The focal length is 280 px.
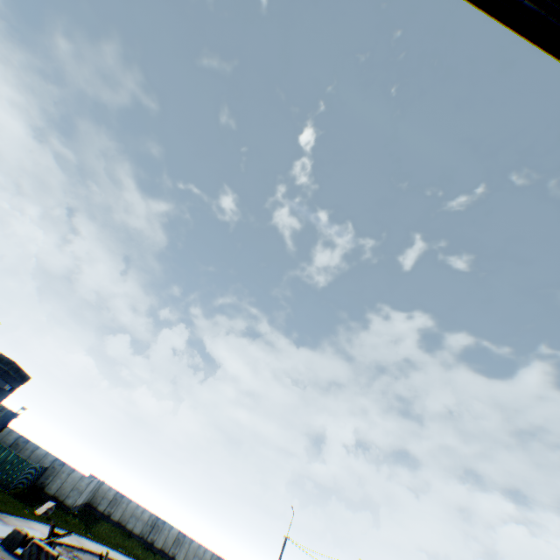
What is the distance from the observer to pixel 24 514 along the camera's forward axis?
73.5 feet

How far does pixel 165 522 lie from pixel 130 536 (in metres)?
4.78

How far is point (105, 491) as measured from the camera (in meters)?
41.5

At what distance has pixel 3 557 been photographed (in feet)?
49.0

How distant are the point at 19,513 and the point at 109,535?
15.1m

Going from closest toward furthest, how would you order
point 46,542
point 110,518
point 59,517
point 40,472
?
1. point 46,542
2. point 59,517
3. point 40,472
4. point 110,518

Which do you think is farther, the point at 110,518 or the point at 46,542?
the point at 110,518

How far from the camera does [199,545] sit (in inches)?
1655

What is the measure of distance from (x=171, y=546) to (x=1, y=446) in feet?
94.8

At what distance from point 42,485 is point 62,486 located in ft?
6.53

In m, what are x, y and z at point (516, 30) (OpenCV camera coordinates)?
(5.54, -5.85, 6.56)

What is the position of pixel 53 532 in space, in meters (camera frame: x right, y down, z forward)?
(-14.92, 16.65, 18.47)

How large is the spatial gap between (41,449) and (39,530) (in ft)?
49.5

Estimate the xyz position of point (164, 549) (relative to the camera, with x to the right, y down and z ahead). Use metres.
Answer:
(-16.74, 38.86, 40.44)

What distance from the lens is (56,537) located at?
1856 cm

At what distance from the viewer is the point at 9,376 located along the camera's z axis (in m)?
19.9

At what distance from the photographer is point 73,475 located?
1273 inches

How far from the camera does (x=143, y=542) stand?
40031 millimetres

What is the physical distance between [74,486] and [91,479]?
5.24ft

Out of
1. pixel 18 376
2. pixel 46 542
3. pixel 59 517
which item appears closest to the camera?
pixel 46 542

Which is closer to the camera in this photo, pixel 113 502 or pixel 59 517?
pixel 59 517

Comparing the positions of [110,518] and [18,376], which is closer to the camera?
[18,376]

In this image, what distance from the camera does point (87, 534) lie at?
1106 inches
